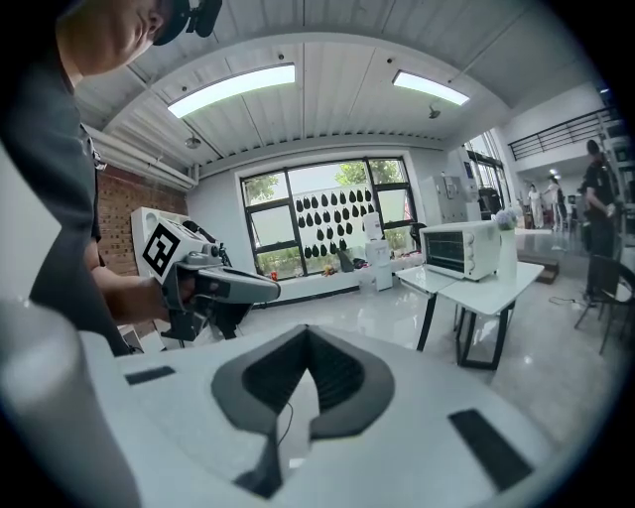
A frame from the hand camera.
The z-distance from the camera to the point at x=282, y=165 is 267 centimetres.
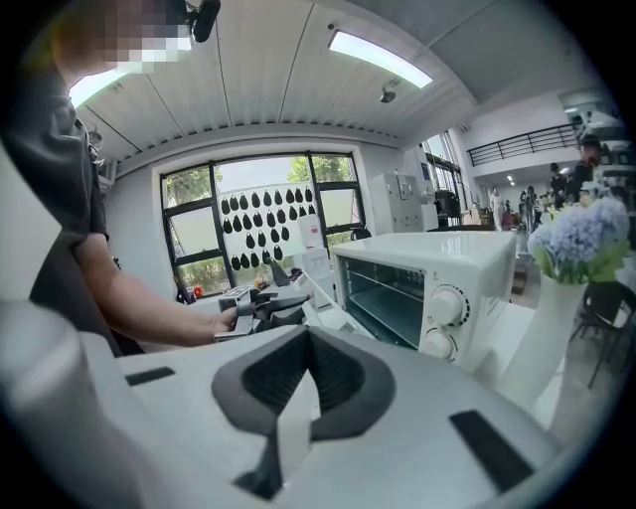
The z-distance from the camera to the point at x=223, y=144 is 183 centimetres.
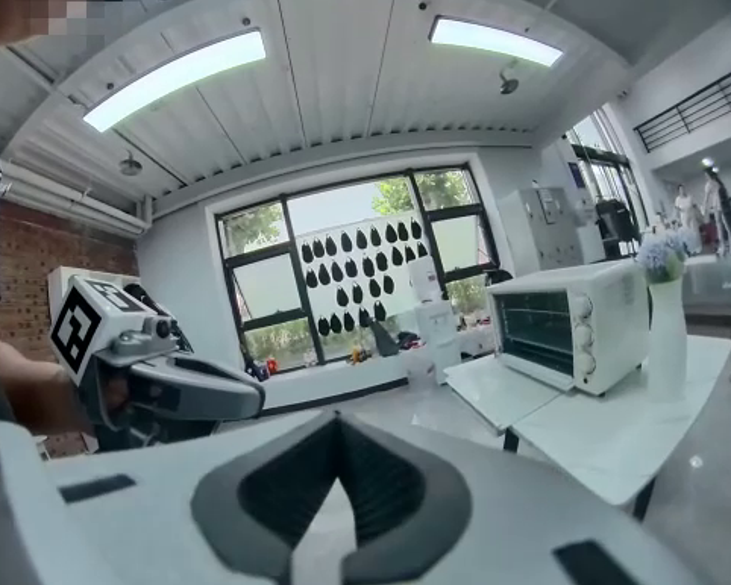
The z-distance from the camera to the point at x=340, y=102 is 185 centimetres.
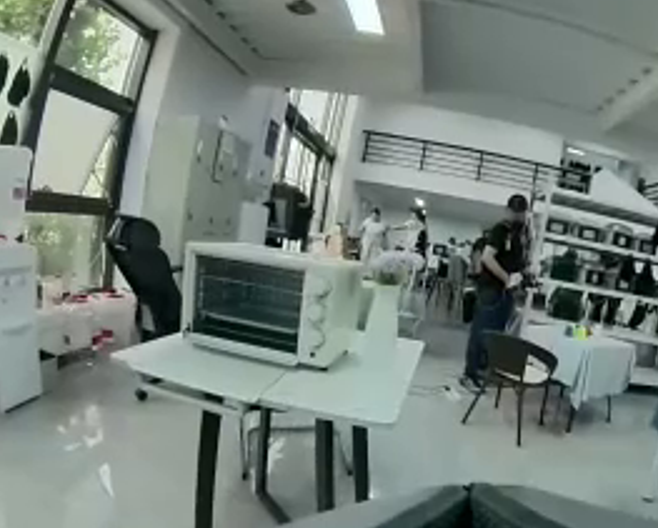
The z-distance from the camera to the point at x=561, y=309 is 321 centimetres.
